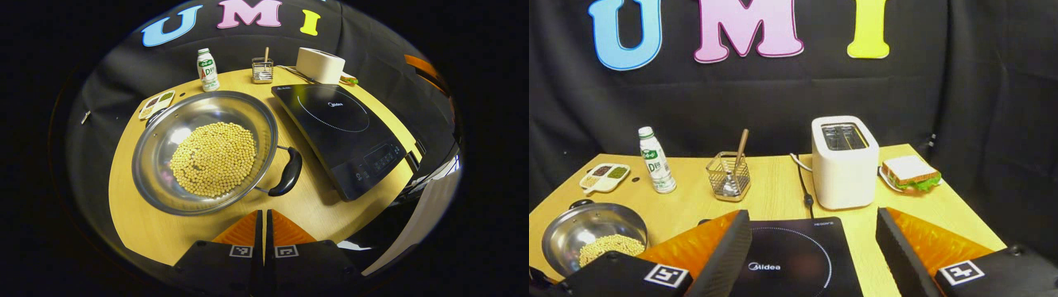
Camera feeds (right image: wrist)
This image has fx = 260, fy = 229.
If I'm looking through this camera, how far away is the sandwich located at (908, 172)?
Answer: About 59.3 cm
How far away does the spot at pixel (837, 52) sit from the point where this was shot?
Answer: About 84.8 cm
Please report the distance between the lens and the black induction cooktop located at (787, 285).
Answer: About 33.9 cm
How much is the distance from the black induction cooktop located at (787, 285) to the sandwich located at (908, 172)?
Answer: About 42.3 cm
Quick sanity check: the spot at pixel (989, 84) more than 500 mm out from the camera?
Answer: Yes
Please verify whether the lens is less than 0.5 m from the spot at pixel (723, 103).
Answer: No
